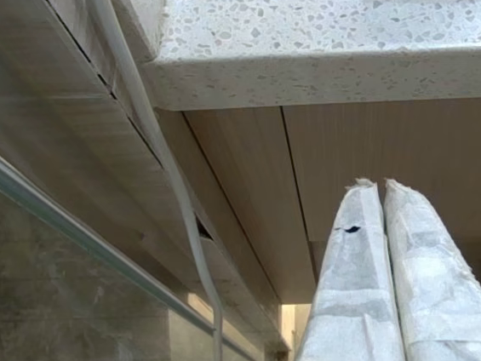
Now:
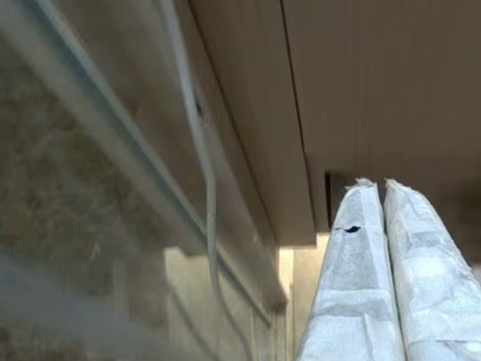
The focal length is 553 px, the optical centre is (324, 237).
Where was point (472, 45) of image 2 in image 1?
[475, 169]
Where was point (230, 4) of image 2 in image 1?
[239, 145]
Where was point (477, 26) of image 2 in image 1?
[480, 158]
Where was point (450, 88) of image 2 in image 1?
[454, 198]
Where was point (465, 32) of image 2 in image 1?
[469, 162]
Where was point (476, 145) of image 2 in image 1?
[478, 233]
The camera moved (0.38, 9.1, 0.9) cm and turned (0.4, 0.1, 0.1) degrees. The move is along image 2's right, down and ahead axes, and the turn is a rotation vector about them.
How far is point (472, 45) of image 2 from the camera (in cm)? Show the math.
In image 1: (475, 169)
Lens distortion: small
Corrected for the turn = (475, 169) rotated by (-0.4, -0.1, -0.1) degrees = (474, 173)
Disparity in y = 173 - 45 = 128 px
Pixels from centre = 173 - 237 = -64 px
Depth = (focal length · move down - pixels from centre · move ahead) / disparity = (553 · 9.1 - (-64) · 0.9) / 128 = (5032.3 - (-57.6)) / 128 = 5089.9 / 128 = 39.8 cm
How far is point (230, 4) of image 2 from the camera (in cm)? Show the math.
In image 1: (239, 145)
Lens distortion: small
Corrected for the turn = (239, 145) rotated by (-0.4, -0.1, -0.1) degrees = (238, 149)
Disparity in y = 149 - 4 = 145 px
Pixels from centre = 149 - 237 = -88 px
Depth = (focal length · move down - pixels from centre · move ahead) / disparity = (553 · 9.1 - (-88) · 0.9) / 145 = (5032.3 - (-79.2)) / 145 = 5111.5 / 145 = 35.3 cm
